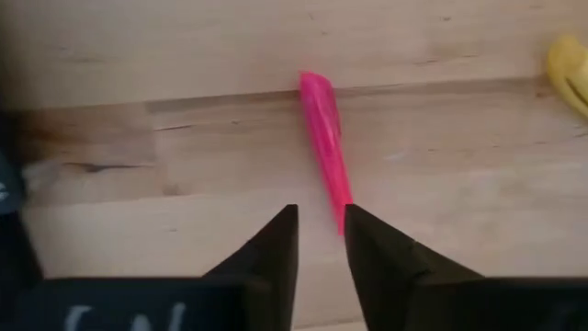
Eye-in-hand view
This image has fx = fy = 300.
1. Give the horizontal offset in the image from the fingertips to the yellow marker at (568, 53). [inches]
4.6 inches to the right
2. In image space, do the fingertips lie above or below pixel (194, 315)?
above
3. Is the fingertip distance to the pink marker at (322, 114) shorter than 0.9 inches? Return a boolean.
false
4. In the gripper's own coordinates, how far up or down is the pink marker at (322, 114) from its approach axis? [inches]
1.3 inches up
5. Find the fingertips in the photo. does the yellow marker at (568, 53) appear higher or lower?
higher
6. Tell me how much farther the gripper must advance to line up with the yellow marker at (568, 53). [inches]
2.0 inches
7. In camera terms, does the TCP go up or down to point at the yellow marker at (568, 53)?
up
